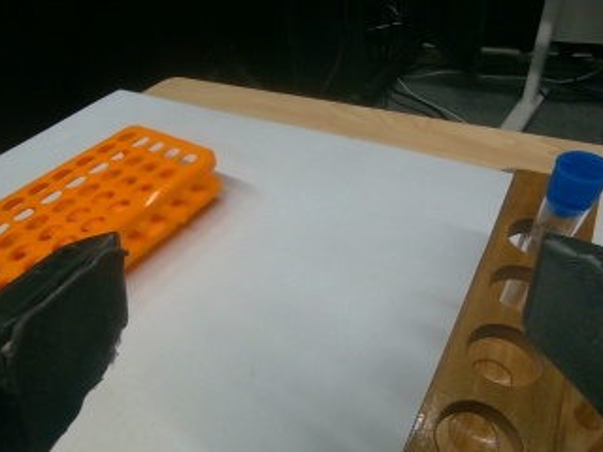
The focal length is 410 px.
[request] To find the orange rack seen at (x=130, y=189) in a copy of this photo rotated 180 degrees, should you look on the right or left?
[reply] right
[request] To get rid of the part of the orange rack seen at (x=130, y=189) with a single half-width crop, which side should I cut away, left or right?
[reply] left
